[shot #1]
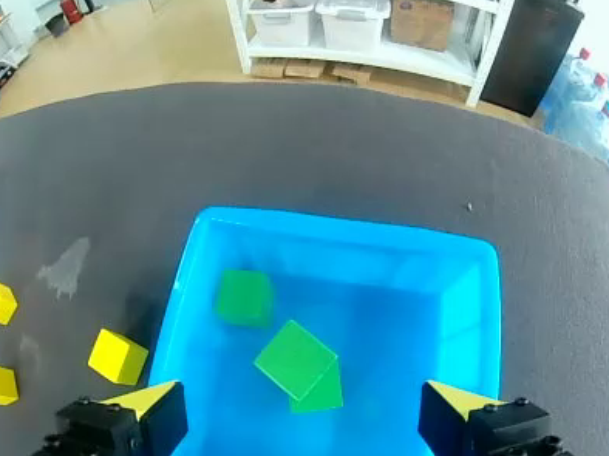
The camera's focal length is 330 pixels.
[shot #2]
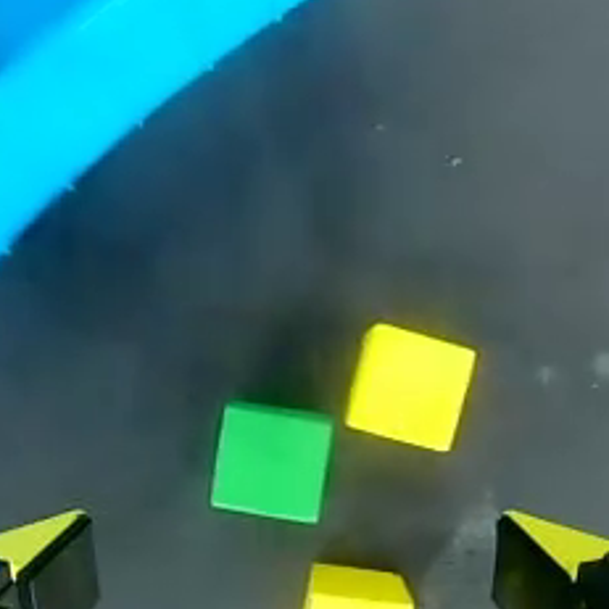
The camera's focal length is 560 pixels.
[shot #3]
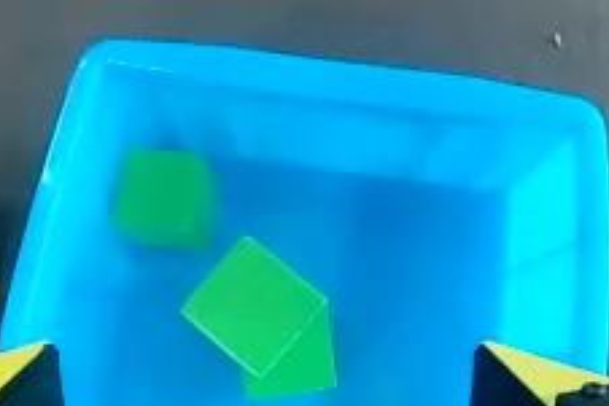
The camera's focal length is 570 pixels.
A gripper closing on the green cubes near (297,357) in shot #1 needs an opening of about 3.0 centimetres.
